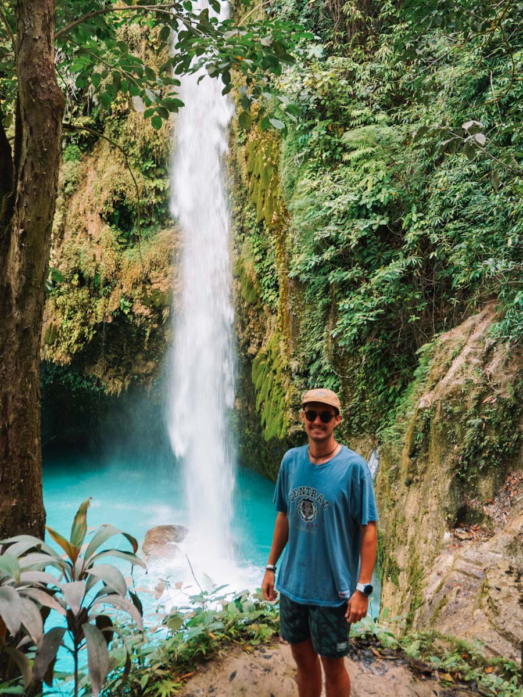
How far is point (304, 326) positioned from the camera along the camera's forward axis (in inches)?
302

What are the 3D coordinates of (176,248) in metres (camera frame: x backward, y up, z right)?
(-10.48, 2.21, -1.88)

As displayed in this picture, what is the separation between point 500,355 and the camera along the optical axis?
484cm

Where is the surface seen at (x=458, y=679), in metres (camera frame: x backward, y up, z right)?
(-2.55, -1.79, 1.07)

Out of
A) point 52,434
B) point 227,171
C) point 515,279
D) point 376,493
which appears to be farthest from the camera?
point 52,434

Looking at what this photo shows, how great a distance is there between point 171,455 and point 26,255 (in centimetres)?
1006

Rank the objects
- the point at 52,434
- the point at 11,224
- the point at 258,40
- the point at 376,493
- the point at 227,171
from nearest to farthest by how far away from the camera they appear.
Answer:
1. the point at 11,224
2. the point at 258,40
3. the point at 376,493
4. the point at 227,171
5. the point at 52,434

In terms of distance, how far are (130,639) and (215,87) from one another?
1070cm

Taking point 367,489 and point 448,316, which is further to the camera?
point 448,316

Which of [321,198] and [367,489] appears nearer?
[367,489]

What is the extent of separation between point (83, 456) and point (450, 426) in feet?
35.0

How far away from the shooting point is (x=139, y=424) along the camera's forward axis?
12.6 metres

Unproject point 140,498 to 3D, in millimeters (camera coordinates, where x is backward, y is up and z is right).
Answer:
(-10047, -3186, -2579)

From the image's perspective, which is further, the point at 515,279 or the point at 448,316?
the point at 448,316

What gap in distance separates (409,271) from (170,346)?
19.6ft

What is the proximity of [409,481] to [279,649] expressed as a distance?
315cm

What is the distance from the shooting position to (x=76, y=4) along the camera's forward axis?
3451 millimetres

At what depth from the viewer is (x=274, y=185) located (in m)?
8.30

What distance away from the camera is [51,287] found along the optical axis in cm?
324

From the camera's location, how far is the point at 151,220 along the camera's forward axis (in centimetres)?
1080

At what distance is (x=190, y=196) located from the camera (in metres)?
10.5

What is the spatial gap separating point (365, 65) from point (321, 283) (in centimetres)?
346

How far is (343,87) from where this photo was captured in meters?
7.32
